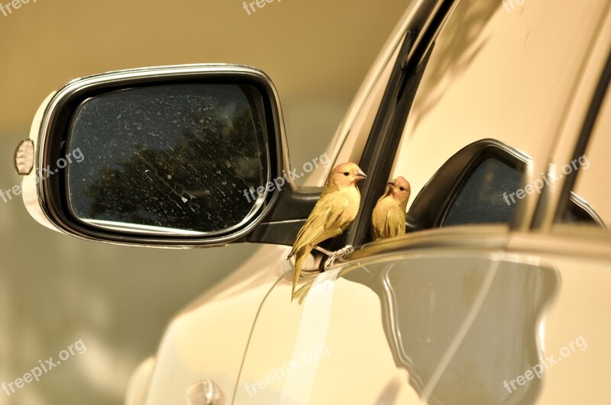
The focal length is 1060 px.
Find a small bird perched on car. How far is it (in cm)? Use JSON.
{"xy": [328, 214], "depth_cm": 85.2}
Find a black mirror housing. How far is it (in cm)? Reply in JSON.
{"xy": [158, 155], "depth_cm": 100.9}
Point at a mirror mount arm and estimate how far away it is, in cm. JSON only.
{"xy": [286, 216], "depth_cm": 95.9}
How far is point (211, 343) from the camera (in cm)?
99.7
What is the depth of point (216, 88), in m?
1.062
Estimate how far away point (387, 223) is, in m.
0.809
